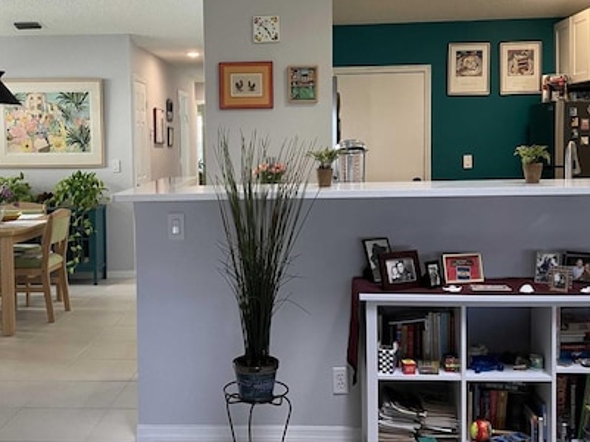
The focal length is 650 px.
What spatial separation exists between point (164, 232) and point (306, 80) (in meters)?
1.72

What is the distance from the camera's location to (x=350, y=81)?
582 cm

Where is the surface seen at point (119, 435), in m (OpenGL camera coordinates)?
(-0.81, -0.99, -3.03)

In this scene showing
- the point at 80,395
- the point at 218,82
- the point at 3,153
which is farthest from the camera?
the point at 3,153

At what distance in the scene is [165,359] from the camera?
294 cm

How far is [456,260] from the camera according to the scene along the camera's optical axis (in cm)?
270

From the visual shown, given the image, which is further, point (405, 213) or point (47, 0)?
point (47, 0)

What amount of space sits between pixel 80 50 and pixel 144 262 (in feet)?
13.5

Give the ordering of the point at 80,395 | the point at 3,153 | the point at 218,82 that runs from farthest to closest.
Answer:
1. the point at 3,153
2. the point at 218,82
3. the point at 80,395

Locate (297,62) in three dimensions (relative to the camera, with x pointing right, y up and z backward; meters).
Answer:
(0.02, 1.02, -4.13)

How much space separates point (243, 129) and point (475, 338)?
2029 millimetres

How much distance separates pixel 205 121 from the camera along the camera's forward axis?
4169mm

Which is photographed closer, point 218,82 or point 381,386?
point 381,386

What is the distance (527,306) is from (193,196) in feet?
4.58

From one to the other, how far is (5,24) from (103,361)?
11.5 ft

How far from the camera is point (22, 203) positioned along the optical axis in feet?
18.6

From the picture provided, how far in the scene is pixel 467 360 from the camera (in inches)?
106

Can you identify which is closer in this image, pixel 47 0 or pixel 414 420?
pixel 414 420

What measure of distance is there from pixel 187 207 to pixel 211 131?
1416mm

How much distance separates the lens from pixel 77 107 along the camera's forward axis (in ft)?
20.6

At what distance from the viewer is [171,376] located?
2.95m

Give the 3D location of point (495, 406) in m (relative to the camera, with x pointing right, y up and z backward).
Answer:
(0.80, -0.74, -2.74)

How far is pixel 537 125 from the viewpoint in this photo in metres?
5.54
